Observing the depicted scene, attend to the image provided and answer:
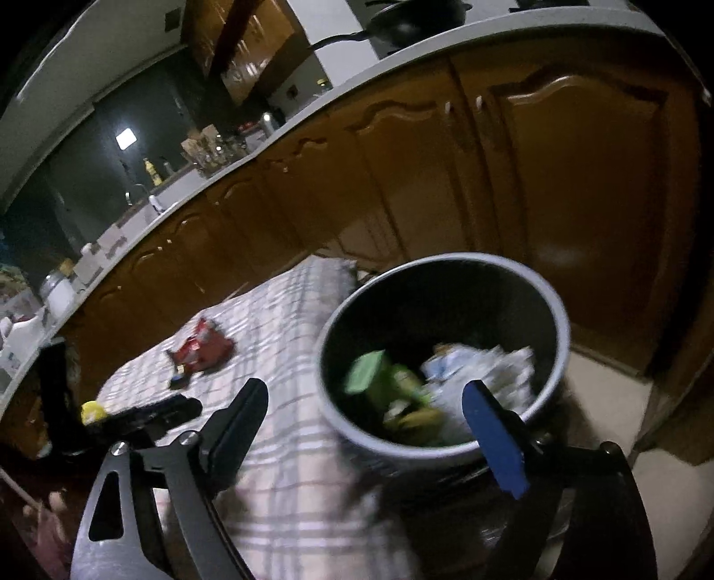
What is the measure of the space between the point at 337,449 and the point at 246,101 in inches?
87.65

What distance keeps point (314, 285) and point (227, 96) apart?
224.0 cm

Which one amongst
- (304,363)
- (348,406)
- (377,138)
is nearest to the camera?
(348,406)

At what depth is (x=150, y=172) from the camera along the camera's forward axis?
133.2 centimetres

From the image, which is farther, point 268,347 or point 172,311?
point 172,311

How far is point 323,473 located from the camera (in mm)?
167

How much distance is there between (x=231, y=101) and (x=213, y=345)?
2.226m

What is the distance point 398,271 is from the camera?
29.2 cm

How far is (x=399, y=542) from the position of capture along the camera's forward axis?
131 mm

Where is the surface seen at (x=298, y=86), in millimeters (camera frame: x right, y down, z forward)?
(-425, -1460, 1351)

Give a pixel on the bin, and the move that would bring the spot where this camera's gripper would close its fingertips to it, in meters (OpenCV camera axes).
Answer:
(332, 401), offset (-0.024, 0.033, 0.065)

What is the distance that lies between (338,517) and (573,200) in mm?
573

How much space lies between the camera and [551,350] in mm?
161

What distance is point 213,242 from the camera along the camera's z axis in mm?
1374

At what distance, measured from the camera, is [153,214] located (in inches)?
56.31

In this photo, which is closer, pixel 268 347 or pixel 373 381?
pixel 373 381

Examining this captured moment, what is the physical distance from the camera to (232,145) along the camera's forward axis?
4.912ft

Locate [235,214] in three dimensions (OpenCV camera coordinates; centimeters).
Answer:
(-72.9, -52.7, 139.3)
